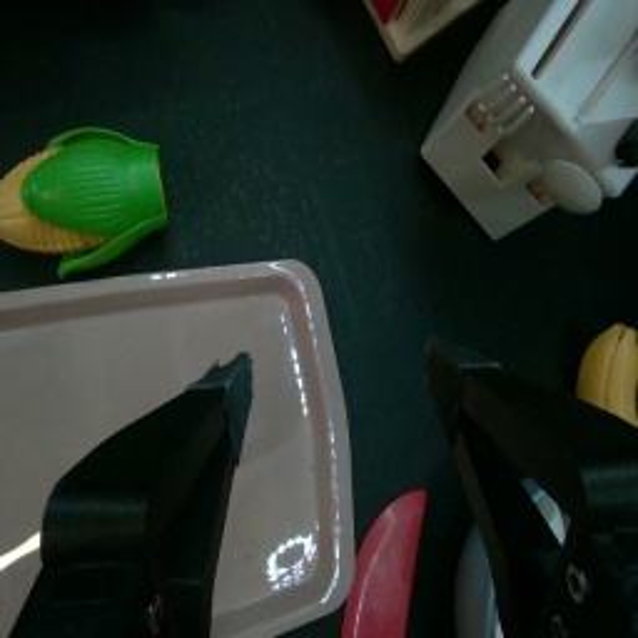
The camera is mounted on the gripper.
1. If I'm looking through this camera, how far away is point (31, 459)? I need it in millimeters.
193 mm
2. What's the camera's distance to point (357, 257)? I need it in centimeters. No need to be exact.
27 cm
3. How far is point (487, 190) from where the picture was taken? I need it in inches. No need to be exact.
11 in
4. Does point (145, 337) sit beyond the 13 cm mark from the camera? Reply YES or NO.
YES
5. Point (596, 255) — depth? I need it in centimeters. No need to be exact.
34 cm
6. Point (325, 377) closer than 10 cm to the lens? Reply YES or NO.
NO
